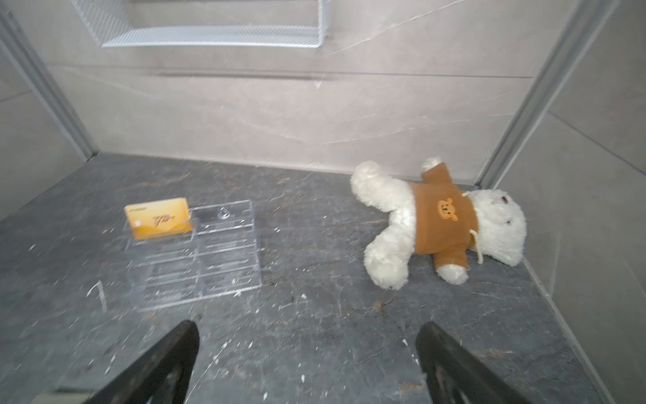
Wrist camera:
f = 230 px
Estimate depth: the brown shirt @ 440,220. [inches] 14.9 inches
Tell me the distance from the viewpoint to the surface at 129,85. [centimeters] 58.5 centimeters
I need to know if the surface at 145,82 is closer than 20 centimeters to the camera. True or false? false
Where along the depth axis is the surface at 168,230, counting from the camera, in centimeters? 37.1 centimeters
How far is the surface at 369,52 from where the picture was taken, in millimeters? 459 millimeters
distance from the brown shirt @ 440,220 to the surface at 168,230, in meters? 0.452 meters
